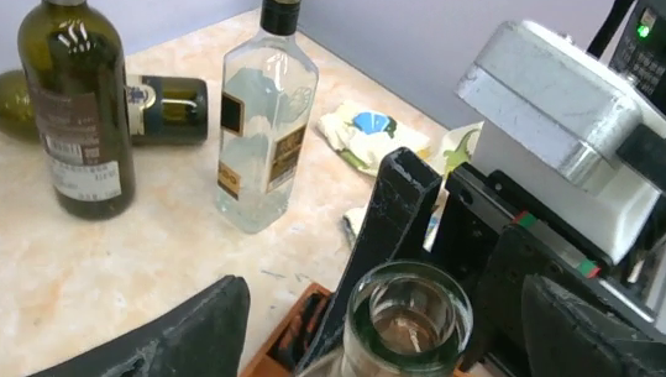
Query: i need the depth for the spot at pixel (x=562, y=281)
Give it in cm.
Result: 15.3 centimeters
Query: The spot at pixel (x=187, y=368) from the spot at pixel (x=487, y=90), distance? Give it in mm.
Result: 93 millimeters
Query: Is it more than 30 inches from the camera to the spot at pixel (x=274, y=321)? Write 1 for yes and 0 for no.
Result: 0
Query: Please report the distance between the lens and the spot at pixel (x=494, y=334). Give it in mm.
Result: 190 millimeters
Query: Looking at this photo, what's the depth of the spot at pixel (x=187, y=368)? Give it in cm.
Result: 10.2 centimeters
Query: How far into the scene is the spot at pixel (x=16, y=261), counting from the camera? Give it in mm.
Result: 510 millimeters
